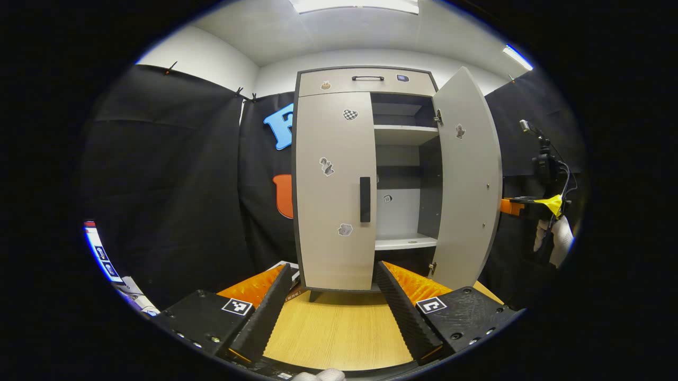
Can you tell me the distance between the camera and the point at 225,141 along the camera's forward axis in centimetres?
82.3

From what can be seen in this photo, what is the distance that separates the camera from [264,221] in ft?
3.291

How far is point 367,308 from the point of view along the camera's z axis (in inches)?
22.16

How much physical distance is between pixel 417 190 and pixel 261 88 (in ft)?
6.032

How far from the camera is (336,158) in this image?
50.3cm

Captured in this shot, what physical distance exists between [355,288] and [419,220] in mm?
464

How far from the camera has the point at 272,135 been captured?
0.994 m

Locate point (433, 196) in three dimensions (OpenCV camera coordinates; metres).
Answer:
(0.378, 0.017, 0.591)

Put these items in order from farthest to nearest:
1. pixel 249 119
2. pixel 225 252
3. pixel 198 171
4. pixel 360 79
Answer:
pixel 249 119
pixel 225 252
pixel 198 171
pixel 360 79

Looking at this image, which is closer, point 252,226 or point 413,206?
point 413,206

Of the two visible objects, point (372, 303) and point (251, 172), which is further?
point (251, 172)

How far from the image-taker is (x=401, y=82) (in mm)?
449

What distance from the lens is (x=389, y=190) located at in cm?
77.8

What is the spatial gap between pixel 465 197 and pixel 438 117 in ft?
1.025

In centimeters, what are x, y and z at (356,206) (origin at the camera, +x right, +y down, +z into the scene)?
(5.7, 4.8, 51.0)

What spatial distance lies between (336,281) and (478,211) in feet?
1.756

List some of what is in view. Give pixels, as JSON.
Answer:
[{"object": "wooden tabletop", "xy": [339, 330]}]

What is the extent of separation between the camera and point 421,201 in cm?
72.7
